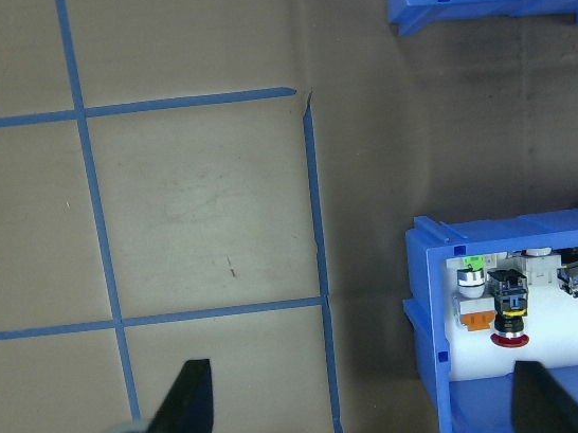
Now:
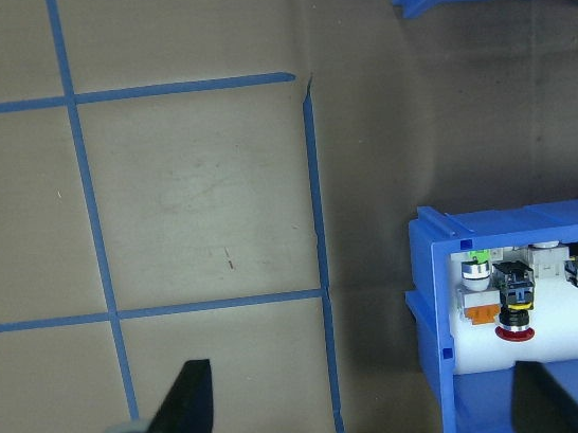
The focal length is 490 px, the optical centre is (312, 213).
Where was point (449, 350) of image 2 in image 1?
[444, 354]
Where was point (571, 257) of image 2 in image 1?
[563, 265]
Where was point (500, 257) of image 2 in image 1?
[494, 265]
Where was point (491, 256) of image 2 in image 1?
[486, 264]
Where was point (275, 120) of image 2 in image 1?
[277, 132]
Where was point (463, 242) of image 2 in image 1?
[456, 248]
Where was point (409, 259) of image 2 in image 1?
[406, 268]
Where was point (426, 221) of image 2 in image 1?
[422, 230]
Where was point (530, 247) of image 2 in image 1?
[523, 254]
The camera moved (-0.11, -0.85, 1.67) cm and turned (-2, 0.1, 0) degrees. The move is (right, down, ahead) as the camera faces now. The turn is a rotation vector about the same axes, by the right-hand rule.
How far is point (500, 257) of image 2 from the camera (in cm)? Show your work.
In image 1: (494, 265)
Lens distortion: small
With the camera's turn undone = (494, 265) rotated by (2, -0.1, 0) degrees = (492, 248)
Parallax in y = 248 − 257 = -9 px, too small to triangulate
Estimated depth ≈ 48.5 cm
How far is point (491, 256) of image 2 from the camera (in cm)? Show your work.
In image 1: (486, 264)
Lens distortion: small
With the camera's turn undone = (486, 264) rotated by (2, -0.1, 0) degrees = (485, 247)
Parallax in y = 247 − 256 = -9 px, too small to triangulate
Estimated depth ≈ 48.5 cm
